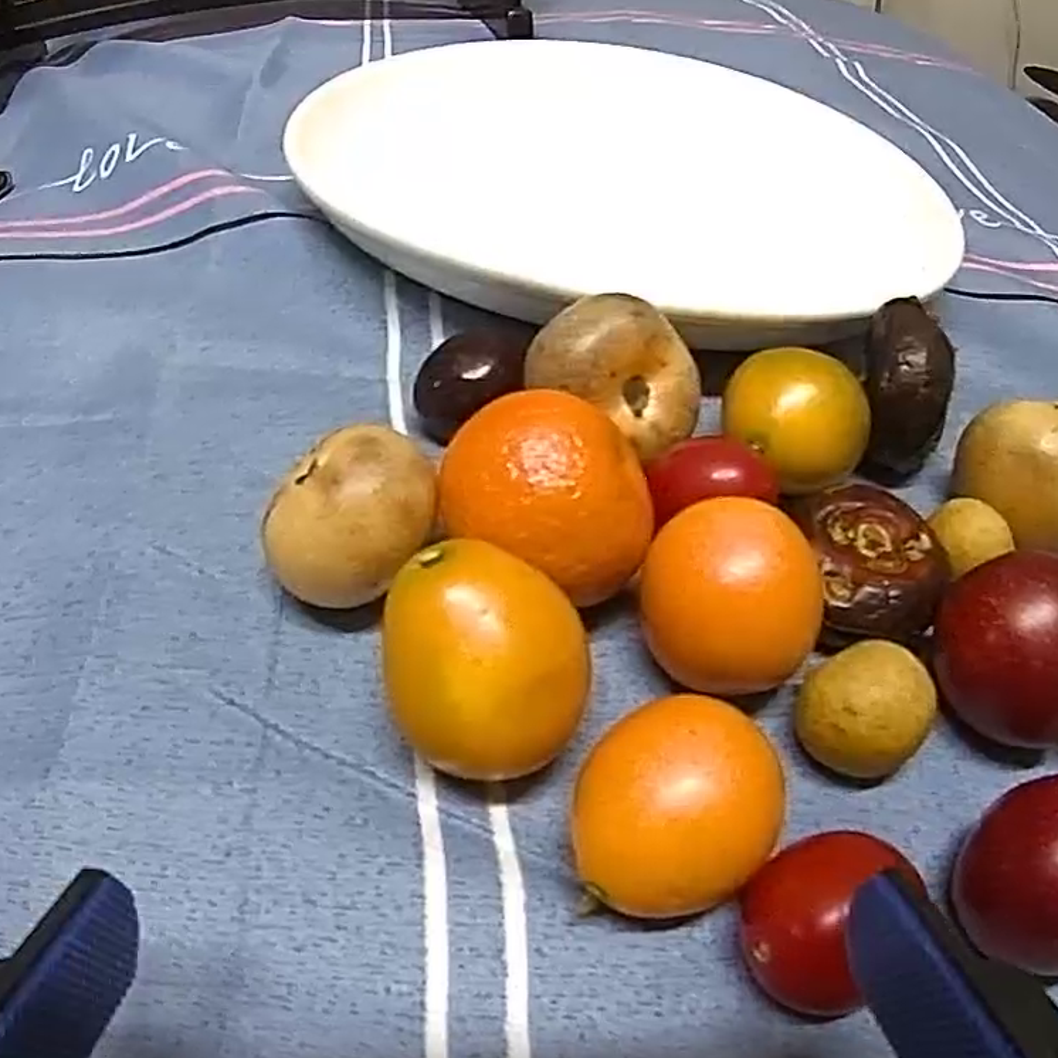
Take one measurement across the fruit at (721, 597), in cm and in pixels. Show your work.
Real span ≈ 3.6 cm
Edges: (637, 597), (821, 597)
Span in pixels = 821 - 637 = 184 px
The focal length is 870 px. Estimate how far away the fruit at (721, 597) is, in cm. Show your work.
Depth = focal length * real span / span in pixels = 870 * 3.6 / 184 = 17.0 cm
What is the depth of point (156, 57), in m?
0.421
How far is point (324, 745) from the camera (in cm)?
16.4
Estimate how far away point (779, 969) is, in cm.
12.6
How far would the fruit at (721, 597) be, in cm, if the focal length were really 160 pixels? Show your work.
Depth = focal length * real span / span in pixels = 160 * 3.6 / 184 = 3.1 cm
